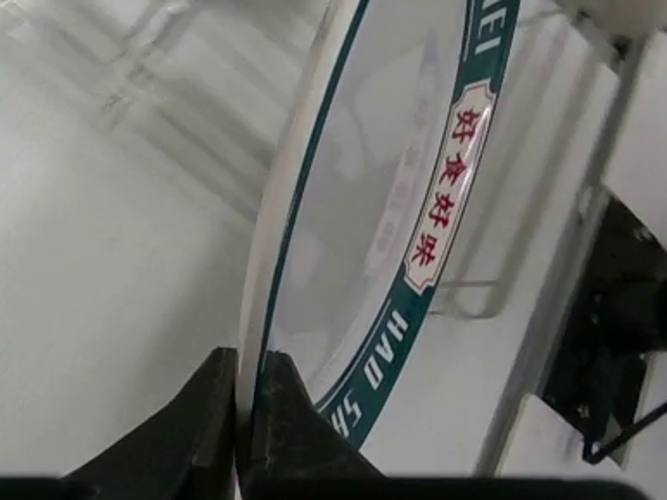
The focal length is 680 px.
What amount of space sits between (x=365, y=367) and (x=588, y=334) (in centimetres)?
38.3

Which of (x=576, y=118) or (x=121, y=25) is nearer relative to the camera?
(x=121, y=25)

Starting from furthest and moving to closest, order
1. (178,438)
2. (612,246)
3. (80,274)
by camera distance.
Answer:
1. (612,246)
2. (80,274)
3. (178,438)

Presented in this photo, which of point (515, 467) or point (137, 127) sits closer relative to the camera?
point (137, 127)

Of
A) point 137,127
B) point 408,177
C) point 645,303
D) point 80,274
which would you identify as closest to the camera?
point 408,177

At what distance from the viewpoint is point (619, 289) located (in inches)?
21.65

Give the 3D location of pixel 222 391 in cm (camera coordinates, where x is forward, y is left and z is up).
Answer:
(11.3, 1.9, -2.4)

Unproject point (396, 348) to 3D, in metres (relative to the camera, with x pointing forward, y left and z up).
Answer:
(0.241, -0.022, -0.035)

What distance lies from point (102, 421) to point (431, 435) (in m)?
0.227

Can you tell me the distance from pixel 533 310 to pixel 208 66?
1.008ft

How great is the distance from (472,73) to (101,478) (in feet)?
0.649

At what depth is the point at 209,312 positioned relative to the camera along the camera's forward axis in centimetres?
38.4

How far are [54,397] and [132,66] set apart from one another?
0.610 ft

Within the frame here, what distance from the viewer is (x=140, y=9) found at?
38.6 centimetres

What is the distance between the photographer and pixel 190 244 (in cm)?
38.3

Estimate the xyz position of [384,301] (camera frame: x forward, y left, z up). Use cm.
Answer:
(23.9, -1.7, -1.8)

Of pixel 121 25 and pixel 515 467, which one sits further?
pixel 515 467

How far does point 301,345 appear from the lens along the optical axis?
193 mm

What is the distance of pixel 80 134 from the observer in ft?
1.169

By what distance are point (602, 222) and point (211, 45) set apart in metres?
0.361

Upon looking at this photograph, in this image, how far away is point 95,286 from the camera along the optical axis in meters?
0.349

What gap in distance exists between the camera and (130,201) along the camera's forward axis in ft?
1.204

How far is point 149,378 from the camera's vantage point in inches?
14.10
